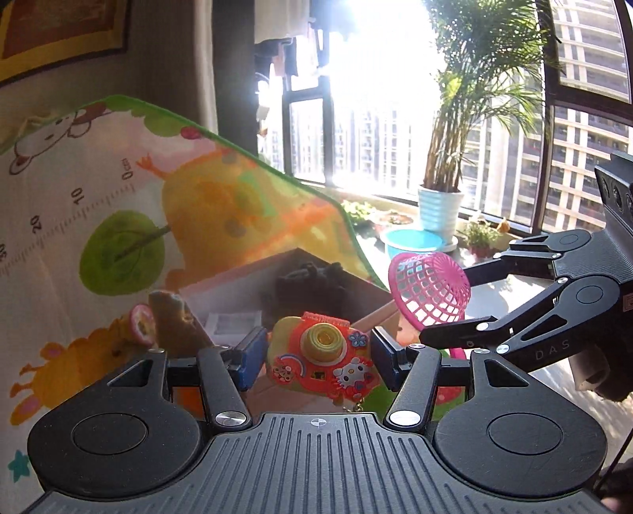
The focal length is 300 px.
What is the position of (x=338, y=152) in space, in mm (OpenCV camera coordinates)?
(208, -1067, 2756)

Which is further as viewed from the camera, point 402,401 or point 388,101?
point 388,101

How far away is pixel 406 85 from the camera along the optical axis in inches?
79.16

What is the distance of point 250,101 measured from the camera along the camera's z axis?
1.040 m

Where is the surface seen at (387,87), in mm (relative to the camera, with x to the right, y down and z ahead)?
(585, -1465, 2137)

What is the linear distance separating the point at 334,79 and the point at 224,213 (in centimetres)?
252.6

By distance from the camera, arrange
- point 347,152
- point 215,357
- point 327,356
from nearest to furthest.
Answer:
point 215,357, point 327,356, point 347,152

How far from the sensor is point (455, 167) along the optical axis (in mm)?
1599

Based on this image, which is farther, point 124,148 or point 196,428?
point 124,148

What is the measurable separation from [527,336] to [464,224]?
2030mm

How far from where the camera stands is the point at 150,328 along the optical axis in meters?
0.351

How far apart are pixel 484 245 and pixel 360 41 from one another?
6.451 feet

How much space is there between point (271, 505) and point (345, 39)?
2.787m

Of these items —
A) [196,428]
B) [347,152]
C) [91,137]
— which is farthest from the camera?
[347,152]

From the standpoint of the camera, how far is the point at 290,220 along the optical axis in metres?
0.565

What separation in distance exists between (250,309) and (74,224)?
1.128 ft

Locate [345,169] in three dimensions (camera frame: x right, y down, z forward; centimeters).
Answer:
(27.4, -90.5, 280.6)

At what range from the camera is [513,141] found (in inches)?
59.46

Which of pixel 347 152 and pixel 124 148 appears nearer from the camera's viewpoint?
pixel 124 148

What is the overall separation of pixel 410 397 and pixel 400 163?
2.574m

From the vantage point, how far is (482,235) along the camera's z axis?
1.711m

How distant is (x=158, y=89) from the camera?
0.824 meters

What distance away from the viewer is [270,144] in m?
3.487
